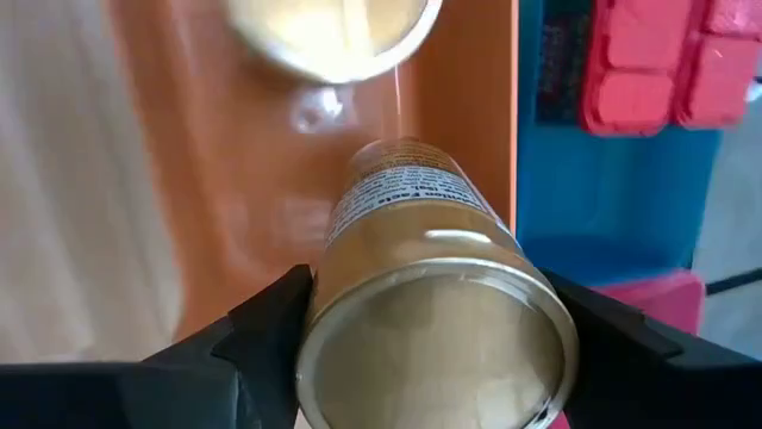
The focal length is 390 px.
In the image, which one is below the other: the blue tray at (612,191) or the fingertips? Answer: The fingertips appear below the blue tray at (612,191) in the image.
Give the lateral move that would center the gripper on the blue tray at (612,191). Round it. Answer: Looks like 15 centimetres to the right.
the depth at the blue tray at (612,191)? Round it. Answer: Around 27 centimetres.
